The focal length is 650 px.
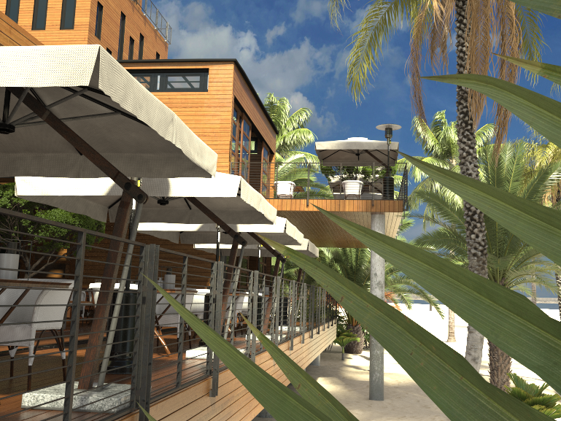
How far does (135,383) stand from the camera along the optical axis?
3.89 m

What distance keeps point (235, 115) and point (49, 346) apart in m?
11.8

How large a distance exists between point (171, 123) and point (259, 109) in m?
17.6

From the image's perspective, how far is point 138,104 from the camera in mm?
3654

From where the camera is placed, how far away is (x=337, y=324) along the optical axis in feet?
102

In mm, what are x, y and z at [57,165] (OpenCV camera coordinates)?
(-1935, -387, 5679)

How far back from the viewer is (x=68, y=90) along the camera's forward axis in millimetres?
4762

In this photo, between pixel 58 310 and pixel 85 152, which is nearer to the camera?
pixel 85 152

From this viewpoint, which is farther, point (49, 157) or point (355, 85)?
point (355, 85)

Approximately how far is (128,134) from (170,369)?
7.41ft

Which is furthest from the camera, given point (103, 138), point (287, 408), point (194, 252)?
point (194, 252)

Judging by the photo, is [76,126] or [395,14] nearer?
[76,126]

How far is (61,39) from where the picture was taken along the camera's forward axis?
90.2ft

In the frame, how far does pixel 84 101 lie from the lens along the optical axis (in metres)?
4.92

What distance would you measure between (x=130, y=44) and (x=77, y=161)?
93.0 feet

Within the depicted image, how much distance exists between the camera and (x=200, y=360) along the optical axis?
7086mm

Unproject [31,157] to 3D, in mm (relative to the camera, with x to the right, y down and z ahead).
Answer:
(-2177, -460, 5724)

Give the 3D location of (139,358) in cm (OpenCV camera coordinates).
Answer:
(-85, 90, 398)

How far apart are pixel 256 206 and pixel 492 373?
9459 mm

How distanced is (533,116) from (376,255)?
1712 centimetres

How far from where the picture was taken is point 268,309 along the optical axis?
35.4 feet

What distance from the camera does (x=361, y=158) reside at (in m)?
20.6

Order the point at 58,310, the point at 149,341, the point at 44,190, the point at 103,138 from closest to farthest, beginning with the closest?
the point at 149,341
the point at 58,310
the point at 103,138
the point at 44,190
